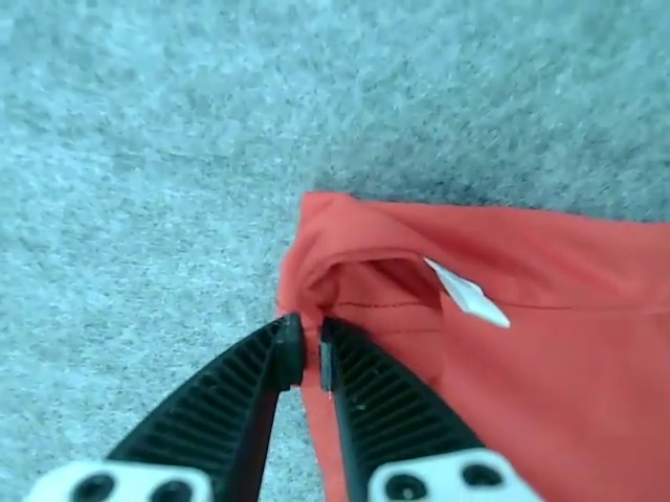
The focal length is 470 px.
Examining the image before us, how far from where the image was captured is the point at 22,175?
0.417 ft

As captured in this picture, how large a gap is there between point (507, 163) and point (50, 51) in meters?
0.12

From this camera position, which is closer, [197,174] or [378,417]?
[378,417]

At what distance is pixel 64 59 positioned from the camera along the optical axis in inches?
4.48

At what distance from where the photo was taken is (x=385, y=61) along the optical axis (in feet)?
0.37

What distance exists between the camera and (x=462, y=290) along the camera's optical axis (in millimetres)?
133

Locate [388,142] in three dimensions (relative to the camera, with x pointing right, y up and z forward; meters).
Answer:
(0.017, 0.027, 0.122)

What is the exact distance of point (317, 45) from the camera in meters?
0.11

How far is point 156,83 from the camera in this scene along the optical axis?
0.12m

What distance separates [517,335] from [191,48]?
11.8cm

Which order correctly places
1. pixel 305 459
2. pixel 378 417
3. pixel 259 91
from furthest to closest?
pixel 305 459 → pixel 259 91 → pixel 378 417

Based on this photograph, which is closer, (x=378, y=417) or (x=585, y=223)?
(x=378, y=417)

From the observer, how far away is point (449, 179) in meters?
0.13

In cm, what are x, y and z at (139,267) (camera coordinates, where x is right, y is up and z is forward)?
(-5.4, -0.6, 13.9)

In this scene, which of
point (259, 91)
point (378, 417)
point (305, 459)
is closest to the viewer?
point (378, 417)

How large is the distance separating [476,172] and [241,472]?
0.09 meters

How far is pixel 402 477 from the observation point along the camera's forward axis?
7.4 centimetres

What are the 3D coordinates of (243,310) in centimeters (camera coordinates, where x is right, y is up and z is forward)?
(-2.5, -2.0, 14.6)

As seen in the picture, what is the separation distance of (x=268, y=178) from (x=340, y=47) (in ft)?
0.12

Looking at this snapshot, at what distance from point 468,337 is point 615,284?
0.04m

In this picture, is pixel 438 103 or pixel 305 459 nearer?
pixel 438 103

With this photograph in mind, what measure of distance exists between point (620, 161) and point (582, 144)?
12 millimetres

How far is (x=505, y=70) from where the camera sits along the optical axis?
11.4 cm
